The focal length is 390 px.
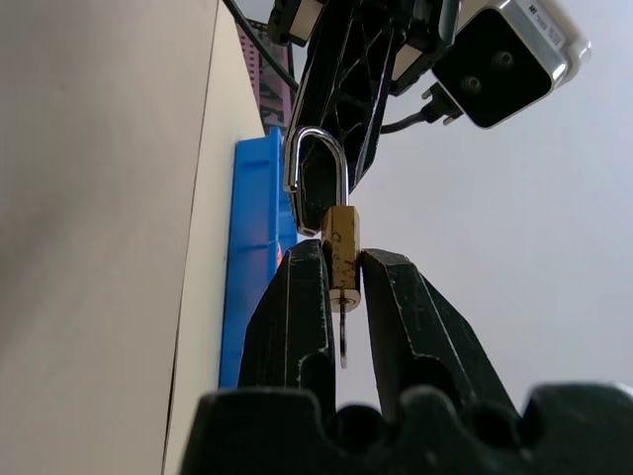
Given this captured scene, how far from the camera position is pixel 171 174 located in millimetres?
285

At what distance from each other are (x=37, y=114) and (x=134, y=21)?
124mm

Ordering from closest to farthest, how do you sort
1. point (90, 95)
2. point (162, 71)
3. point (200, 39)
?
point (90, 95), point (162, 71), point (200, 39)

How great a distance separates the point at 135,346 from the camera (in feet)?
0.707

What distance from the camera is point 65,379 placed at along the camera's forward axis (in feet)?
0.517

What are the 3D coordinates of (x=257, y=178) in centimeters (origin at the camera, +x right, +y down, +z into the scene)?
(-6.7, -7.0, 46.8)

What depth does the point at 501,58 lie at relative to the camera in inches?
5.92

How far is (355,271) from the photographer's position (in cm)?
9.6

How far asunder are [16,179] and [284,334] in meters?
0.132

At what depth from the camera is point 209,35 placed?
411mm

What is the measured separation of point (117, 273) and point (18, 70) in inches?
3.92

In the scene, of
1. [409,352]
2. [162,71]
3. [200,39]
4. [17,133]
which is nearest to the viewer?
[409,352]

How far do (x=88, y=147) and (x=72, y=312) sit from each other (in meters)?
0.077

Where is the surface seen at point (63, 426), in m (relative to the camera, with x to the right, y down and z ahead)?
(-0.101, 0.076, 0.154)

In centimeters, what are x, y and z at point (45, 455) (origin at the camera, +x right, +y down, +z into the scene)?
(-10.1, 8.2, 14.3)

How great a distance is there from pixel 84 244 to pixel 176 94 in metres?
0.176

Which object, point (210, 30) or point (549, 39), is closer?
point (549, 39)

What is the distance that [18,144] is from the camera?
0.141 m

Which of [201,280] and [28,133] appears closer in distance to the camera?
[28,133]

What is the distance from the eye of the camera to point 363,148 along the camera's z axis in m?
0.113

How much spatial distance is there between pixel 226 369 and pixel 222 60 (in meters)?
0.351

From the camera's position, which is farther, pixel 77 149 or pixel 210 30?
pixel 210 30

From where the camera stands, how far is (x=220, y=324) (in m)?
0.385
